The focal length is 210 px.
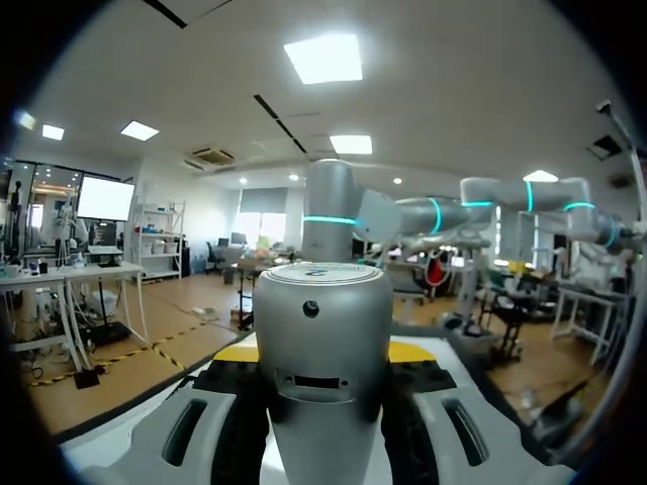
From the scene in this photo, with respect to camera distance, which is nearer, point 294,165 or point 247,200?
point 294,165

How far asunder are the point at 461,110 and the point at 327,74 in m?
1.52

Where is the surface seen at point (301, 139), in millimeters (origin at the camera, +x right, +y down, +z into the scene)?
(-421, -1743, 3060)

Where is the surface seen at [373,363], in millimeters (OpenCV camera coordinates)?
(16, 41, 68)

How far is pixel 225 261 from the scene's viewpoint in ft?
16.37

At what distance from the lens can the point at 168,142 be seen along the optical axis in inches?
102.92

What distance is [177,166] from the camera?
3785 millimetres

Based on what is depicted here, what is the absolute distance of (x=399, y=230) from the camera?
41.8 cm

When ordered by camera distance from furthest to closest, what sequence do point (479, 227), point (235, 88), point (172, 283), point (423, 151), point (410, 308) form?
1. point (172, 283)
2. point (423, 151)
3. point (235, 88)
4. point (410, 308)
5. point (479, 227)

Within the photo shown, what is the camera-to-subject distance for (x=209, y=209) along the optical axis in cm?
496.2

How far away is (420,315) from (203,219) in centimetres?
529.6

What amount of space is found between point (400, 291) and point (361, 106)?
2.05 metres

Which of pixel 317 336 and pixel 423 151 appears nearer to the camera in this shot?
pixel 317 336

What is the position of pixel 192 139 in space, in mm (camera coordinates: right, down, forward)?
(-2279, -1850, 2717)

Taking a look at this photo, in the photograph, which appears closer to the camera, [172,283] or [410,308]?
[410,308]

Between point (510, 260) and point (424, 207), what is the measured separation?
4988mm

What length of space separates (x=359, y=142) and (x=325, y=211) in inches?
120.97

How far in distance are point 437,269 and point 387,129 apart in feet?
9.36

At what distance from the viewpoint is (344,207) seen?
36.5 centimetres

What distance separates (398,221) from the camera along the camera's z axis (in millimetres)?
413

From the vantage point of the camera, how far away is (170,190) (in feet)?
12.37

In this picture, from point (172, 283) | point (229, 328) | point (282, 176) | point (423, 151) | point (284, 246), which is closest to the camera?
point (229, 328)

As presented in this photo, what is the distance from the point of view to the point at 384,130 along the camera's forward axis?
8.394 ft
